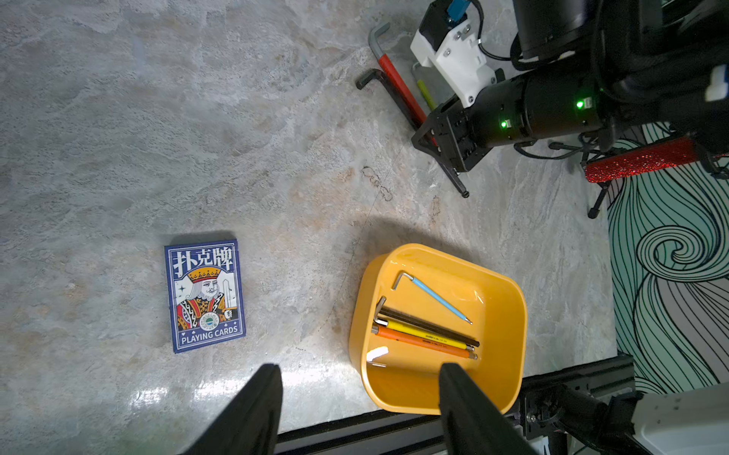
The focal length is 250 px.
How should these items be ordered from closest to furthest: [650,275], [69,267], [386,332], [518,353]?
1. [69,267]
2. [386,332]
3. [518,353]
4. [650,275]

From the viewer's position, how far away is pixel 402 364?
0.337m

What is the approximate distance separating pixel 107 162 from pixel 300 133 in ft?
0.606

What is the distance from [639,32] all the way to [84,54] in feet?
1.438

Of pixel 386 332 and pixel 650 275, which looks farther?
pixel 650 275

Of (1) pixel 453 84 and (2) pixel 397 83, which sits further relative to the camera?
(2) pixel 397 83

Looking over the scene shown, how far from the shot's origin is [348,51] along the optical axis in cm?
34.9

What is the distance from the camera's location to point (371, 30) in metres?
0.367

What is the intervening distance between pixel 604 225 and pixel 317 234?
687 millimetres

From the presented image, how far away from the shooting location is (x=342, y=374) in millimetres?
307

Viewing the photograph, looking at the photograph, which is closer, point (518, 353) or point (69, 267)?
point (69, 267)

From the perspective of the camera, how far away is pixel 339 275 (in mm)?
315

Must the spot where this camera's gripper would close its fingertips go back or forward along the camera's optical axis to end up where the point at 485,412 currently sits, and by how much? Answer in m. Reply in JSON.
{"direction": "back", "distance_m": 0.026}

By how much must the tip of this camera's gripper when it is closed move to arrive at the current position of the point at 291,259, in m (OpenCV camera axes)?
(-0.078, -0.020, 0.198)

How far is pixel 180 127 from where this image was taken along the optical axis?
0.850 ft

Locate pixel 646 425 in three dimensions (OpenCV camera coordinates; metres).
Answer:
(0.376, 0.237, 0.331)

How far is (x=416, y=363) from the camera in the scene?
0.345 m

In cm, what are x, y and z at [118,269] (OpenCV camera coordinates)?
(-21.8, 3.2, 22.9)

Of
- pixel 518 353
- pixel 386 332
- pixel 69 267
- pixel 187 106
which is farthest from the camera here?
pixel 518 353

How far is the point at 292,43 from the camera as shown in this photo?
0.317 m

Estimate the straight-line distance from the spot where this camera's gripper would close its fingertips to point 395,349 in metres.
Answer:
0.260

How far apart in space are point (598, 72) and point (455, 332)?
1.028ft

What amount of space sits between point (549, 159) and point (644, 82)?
1.338ft

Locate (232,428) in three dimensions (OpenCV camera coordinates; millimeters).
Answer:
(-32, 47, 65)

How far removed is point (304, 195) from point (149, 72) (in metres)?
0.186

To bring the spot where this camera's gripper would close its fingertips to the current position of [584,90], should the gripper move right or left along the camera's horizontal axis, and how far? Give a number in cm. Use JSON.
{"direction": "right", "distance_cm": 17.0}

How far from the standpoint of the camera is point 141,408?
227 millimetres
